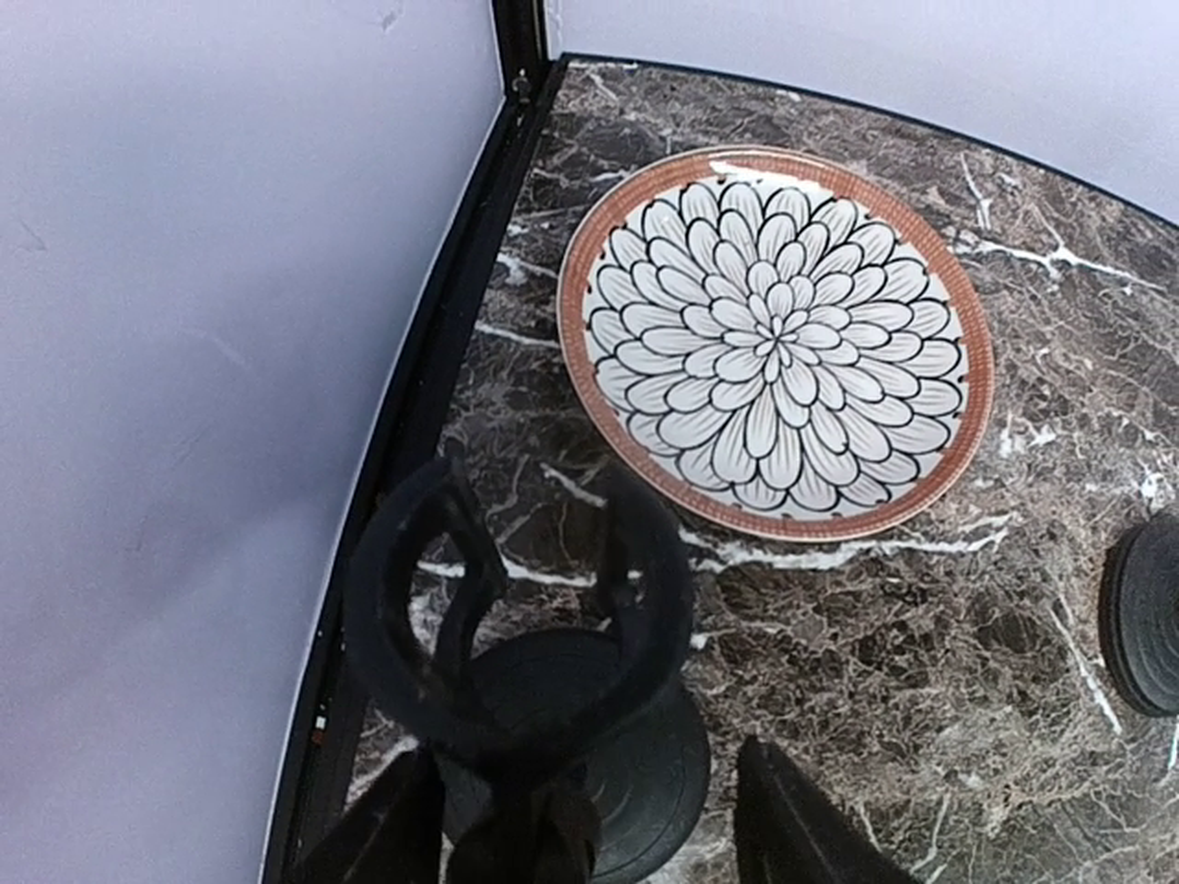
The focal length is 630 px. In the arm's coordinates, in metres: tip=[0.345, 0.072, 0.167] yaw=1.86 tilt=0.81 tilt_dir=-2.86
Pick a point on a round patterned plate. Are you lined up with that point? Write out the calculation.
Round patterned plate: at (776, 341)
Going straight down, the gripper lands at: (587, 728)
Gap right in the picture: about 0.092 m
Gap up in the picture: about 0.167 m
Picture right, in the arm's axes = (cos(yaw), sin(yaw)) = (cos(1.86), sin(1.86)) = (-0.285, 0.958)
Picture up, in the arm's axes = (-sin(yaw), cos(yaw)) = (-0.958, -0.285)
Move = gap right * picture right + gap up * picture up = 0.092 * (-0.285, 0.958) + 0.167 * (-0.958, -0.285) = (-0.186, 0.041) m
Target = tip + move = (0.345, 0.072) + (-0.186, 0.041) = (0.159, 0.113) m
Length of the move = sqrt((-0.186)^2 + 0.041^2) = 0.190 m
Lined up (within 0.02 m)? 0.190 >= 0.02, so no
